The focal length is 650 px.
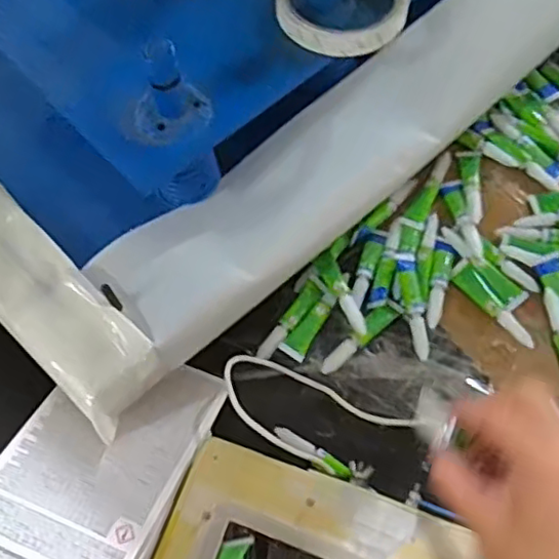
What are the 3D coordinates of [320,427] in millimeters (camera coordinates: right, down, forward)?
(30, 107, 470)

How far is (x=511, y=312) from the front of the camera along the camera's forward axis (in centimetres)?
49.3

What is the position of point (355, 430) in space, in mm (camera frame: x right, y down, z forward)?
(55, 109, 469)

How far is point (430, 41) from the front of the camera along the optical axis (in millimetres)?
481

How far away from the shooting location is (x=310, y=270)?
0.511 metres

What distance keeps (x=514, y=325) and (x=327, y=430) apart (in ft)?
0.513

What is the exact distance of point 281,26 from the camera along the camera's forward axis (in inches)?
17.27

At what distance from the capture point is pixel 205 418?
1.515 ft

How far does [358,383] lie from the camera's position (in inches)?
19.04

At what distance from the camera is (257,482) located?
420 mm

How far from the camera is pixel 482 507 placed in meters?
0.342

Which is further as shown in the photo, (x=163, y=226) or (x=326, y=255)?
(x=326, y=255)

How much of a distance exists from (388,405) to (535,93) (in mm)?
320

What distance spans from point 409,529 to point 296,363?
143 millimetres

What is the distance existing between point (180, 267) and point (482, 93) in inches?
10.91

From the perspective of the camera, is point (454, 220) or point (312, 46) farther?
point (454, 220)

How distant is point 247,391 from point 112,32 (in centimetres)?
27.2

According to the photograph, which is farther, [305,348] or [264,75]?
[305,348]

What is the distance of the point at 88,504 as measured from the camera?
405 mm

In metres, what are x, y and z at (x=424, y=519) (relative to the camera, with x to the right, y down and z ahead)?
(0.091, 0.151, 0.408)

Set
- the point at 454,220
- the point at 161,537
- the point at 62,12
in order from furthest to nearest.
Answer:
the point at 454,220, the point at 62,12, the point at 161,537

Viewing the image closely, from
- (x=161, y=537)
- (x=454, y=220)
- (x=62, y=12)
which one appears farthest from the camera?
(x=454, y=220)

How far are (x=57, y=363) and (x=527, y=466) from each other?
28.9cm
